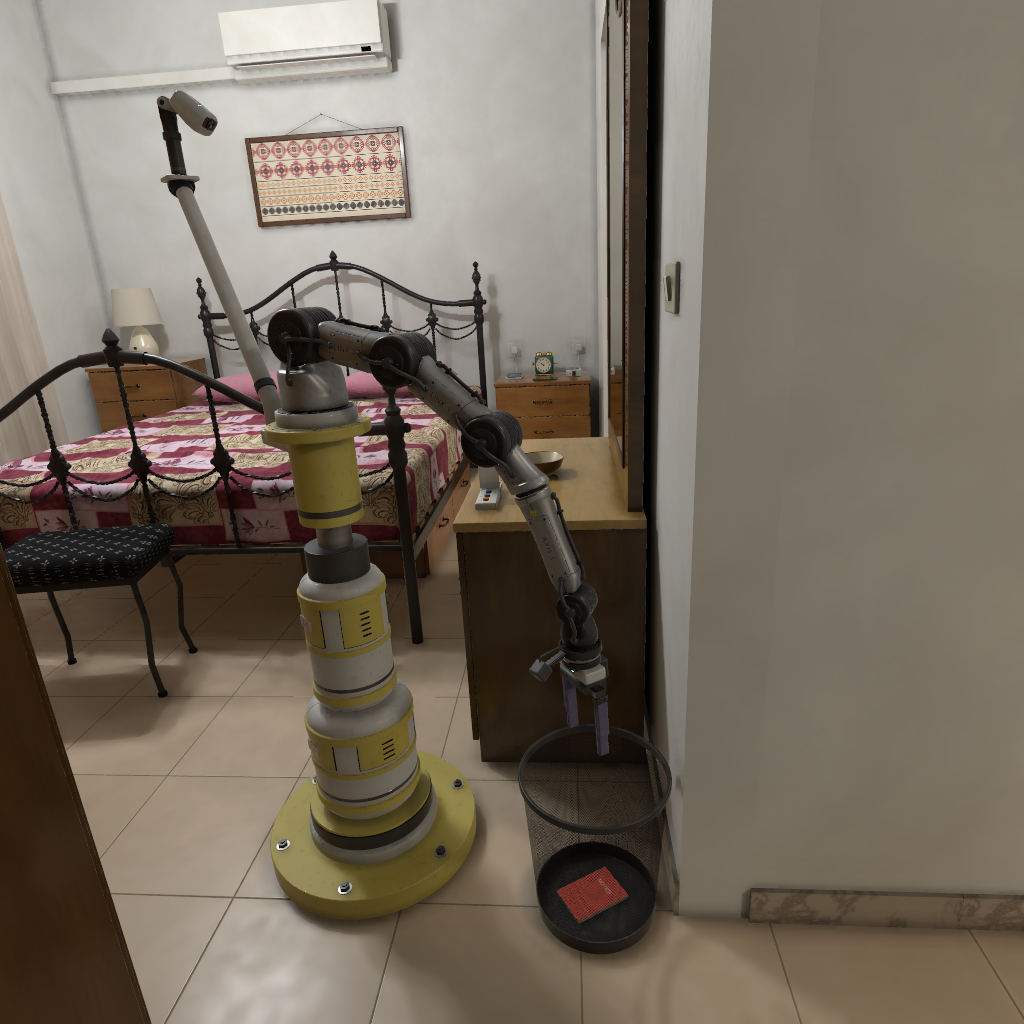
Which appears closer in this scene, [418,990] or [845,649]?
[845,649]

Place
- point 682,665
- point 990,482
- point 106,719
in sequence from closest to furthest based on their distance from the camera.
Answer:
point 990,482 < point 682,665 < point 106,719

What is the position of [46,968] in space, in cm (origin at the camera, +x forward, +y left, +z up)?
(76.2, 52.9, -51.8)

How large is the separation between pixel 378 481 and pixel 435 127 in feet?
8.44

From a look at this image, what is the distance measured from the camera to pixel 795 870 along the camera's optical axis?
1.15 m

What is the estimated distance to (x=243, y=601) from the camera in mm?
2547

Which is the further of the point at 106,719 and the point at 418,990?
the point at 106,719

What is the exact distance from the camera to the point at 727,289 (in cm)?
85.8

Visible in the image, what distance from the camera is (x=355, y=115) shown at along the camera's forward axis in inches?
144.86

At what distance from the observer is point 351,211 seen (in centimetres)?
382.8

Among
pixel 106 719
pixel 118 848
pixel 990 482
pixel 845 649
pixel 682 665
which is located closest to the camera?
pixel 990 482

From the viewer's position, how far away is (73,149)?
12.634 ft

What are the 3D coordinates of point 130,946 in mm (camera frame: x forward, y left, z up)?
(1196, 680, -775)

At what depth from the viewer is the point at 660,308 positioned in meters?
1.25

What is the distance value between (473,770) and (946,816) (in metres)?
0.95

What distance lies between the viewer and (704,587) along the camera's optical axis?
99.2cm

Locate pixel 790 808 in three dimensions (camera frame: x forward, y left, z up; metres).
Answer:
(1.105, -0.459, -0.488)

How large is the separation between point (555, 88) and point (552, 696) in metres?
3.35

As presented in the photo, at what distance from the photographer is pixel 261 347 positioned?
4.13 meters

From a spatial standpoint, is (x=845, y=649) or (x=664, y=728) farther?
(x=664, y=728)

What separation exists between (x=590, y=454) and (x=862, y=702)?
1.05 metres

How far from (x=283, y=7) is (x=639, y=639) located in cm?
369.6

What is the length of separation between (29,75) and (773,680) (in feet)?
15.37
